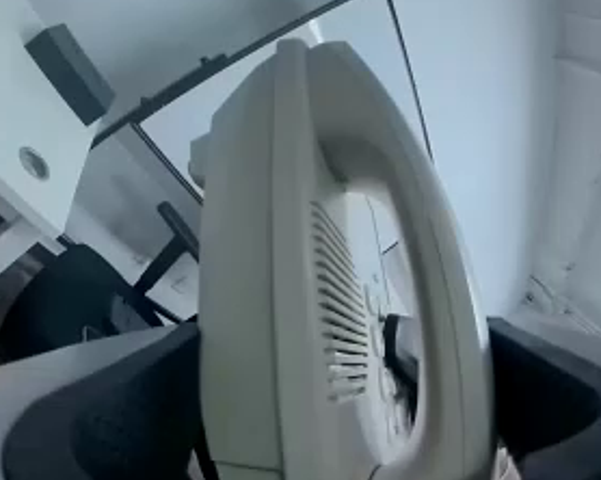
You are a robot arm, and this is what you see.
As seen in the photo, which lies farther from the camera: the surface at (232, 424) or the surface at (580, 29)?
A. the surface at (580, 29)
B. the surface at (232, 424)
A. the surface at (580, 29)

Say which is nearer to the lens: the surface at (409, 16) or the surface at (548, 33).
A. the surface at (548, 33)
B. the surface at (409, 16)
B. the surface at (409, 16)

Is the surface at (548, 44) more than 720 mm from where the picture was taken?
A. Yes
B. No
A. Yes

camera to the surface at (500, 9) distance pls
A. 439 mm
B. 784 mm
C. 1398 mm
B. 784 mm

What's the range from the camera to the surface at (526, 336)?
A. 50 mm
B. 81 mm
B. 81 mm

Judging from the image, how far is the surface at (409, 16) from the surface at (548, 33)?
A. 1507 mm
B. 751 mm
B. 751 mm

